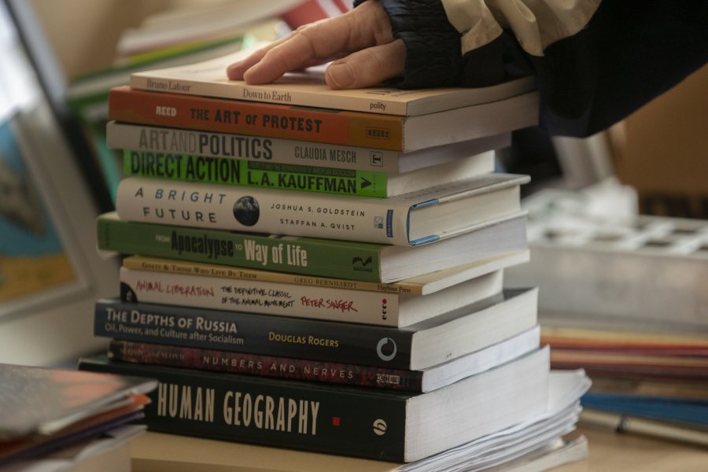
<question>Any idea how wide the orange book spine at x=255, y=119 is in metres?</question>
<answer>0.021 meters</answer>
<question>How far off is the orange book spine at x=255, y=119 from whoever took this picture in metres?</question>
<answer>0.990 meters</answer>
<question>Quick check: how far is the orange book spine at x=255, y=119 from the white book cover at x=323, y=208 in metres?</question>
<answer>0.072 meters</answer>
